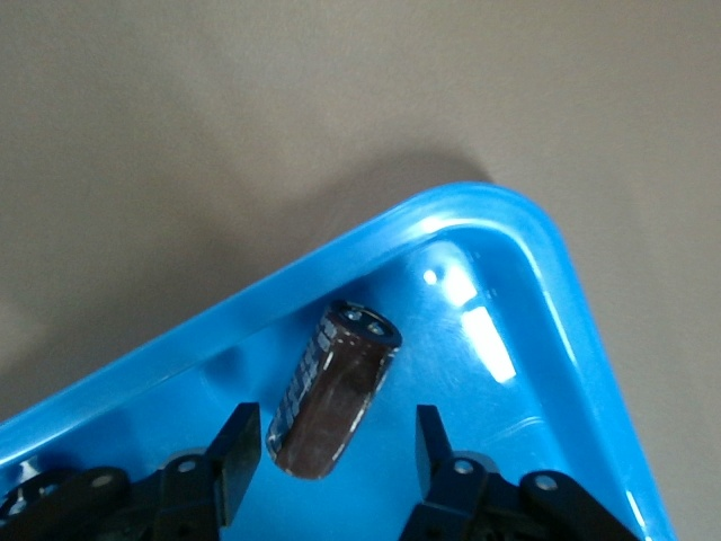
* **spatial distance the capacitor at (332,389) to the surface at (53,234):** 111 mm
* **spatial distance the surface at (522,310) to the surface at (265,44):** 127 mm
* **spatial distance the surface at (596,78) to the surface at (595,426):** 126 mm
* **spatial distance the surface at (3,148) to the surface at (197,198):** 62 mm
* **the capacitor at (332,389) depth:** 140 mm
* **the surface at (3,148) depth estimate:** 141 mm
* **the surface at (522,310) z-depth:** 161 mm
